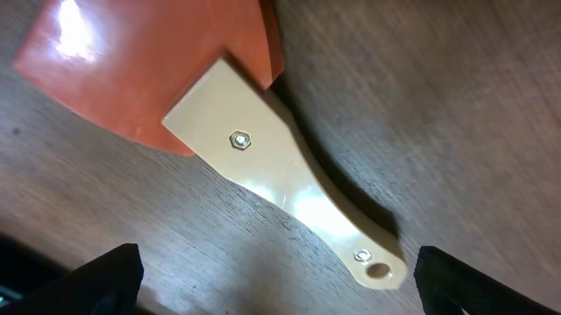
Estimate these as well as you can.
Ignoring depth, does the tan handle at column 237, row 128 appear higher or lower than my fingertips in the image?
In the image, the tan handle at column 237, row 128 appears higher than the fingertips.
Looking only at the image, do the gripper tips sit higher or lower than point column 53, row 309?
The gripper tips are higher in the image.
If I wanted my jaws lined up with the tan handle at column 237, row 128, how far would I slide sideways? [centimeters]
Probably 1.4 centimeters left.
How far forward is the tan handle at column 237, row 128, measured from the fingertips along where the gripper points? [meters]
Approx. 0.023 meters.
